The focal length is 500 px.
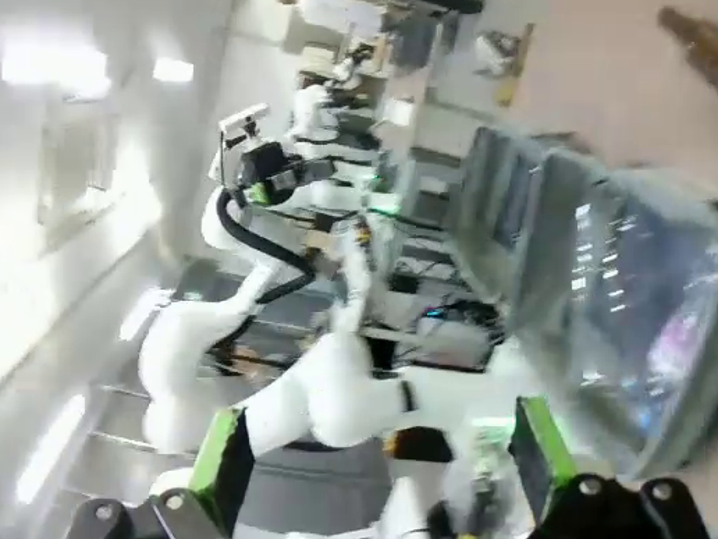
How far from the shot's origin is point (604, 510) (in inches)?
3.45

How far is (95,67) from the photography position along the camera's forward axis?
282.5 cm

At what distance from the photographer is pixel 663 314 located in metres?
0.415

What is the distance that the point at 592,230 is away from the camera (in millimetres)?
531

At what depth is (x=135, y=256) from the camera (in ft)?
13.643

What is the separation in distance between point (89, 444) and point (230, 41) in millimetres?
4404

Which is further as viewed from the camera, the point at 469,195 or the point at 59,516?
the point at 59,516

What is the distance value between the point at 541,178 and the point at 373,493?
363.3 centimetres

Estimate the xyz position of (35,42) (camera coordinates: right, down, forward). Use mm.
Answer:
(-1779, -1236, 2120)

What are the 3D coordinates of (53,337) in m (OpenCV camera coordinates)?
(-2.138, 0.476, 3.016)

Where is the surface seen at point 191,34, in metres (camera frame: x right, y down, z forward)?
(-1.597, -2.220, 4.183)

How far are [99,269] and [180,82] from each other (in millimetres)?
1899

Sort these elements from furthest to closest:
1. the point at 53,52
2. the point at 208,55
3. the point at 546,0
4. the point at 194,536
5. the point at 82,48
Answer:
the point at 208,55, the point at 82,48, the point at 53,52, the point at 546,0, the point at 194,536

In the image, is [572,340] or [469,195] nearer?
[572,340]

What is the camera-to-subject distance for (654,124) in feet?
1.555

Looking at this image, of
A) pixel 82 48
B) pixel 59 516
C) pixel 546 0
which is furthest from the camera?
pixel 59 516

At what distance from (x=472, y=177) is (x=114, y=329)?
12.943ft

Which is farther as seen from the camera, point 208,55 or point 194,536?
point 208,55

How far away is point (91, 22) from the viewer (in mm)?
2599

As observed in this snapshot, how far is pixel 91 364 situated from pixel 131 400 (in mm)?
527

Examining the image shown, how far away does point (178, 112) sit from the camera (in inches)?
172.81

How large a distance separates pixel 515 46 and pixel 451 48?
197.5cm

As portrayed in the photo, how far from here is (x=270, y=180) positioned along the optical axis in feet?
2.264
